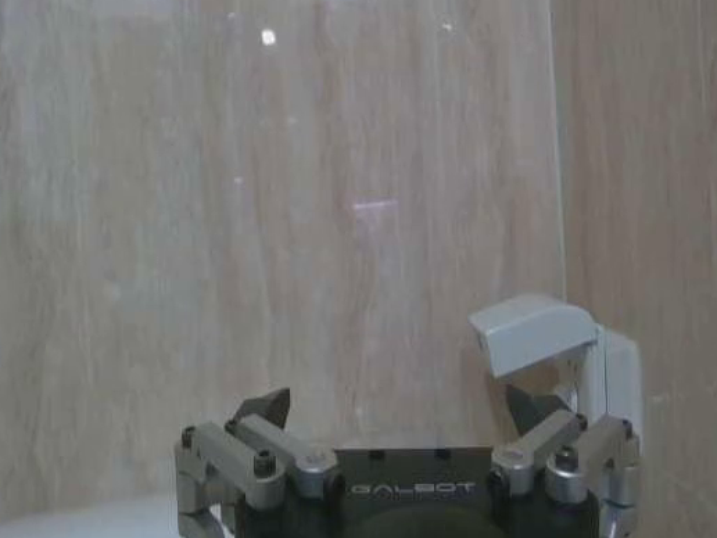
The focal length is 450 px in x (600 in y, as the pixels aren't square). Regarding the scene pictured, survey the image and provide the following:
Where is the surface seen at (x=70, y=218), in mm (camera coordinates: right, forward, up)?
(-332, 533, 44)

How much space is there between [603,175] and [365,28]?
30.0 cm

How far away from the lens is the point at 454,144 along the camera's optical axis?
0.536 meters

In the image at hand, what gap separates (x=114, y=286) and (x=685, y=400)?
1.979 ft

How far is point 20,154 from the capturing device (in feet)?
1.720

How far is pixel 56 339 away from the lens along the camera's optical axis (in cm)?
54.7

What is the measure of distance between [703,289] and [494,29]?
1.054ft

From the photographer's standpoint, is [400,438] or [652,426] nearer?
[652,426]

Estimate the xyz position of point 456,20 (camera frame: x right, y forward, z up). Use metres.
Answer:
(0.120, 0.539, 0.228)

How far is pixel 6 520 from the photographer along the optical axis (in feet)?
1.781

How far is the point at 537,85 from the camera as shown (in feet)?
1.777

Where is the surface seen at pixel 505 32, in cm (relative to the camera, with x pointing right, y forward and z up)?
(18.1, 54.2, 21.9)

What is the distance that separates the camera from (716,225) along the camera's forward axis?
336 mm

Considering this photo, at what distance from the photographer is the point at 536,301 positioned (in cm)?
46.1

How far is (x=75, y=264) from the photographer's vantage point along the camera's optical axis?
21.25 inches

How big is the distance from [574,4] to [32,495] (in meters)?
0.760

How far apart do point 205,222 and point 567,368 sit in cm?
41.3

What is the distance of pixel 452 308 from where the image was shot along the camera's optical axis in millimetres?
533

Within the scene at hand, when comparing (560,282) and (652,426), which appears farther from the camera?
(560,282)

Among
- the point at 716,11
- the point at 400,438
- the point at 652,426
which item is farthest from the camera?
the point at 400,438

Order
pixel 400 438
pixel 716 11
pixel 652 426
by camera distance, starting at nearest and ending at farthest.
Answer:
pixel 716 11 → pixel 652 426 → pixel 400 438

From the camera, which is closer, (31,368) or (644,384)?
(644,384)

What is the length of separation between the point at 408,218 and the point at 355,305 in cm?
10.0
